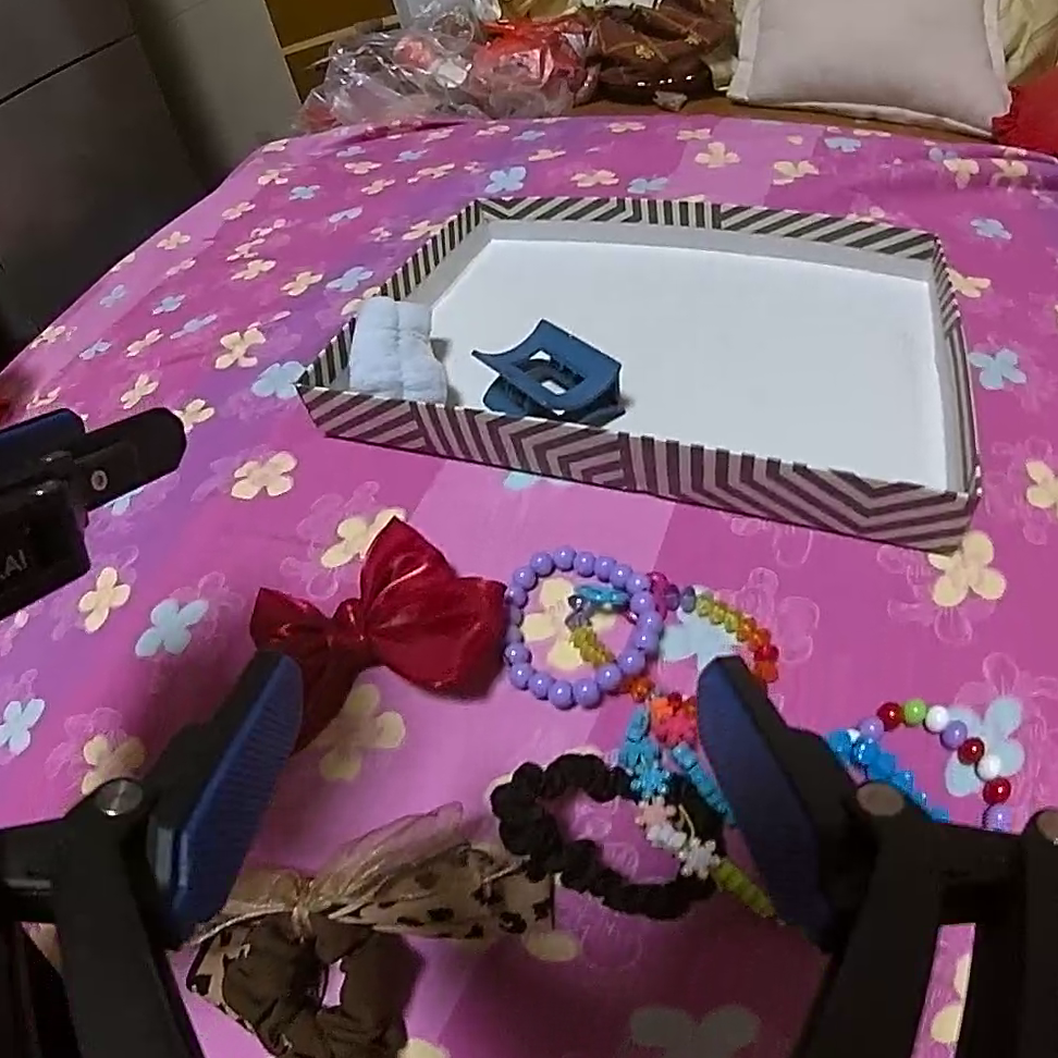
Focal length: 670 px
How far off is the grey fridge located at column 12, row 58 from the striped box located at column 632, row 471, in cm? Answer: About 140.7 cm apart.
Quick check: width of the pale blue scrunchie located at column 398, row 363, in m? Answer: Around 0.046 m, I'd say.
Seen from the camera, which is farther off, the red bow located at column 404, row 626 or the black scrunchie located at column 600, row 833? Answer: The red bow, by depth.
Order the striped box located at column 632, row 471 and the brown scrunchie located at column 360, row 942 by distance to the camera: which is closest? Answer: Closer: the brown scrunchie
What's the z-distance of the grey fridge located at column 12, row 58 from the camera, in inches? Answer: Around 32.9 in.
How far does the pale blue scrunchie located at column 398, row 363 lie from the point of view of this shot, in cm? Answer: 33.6 cm or so.
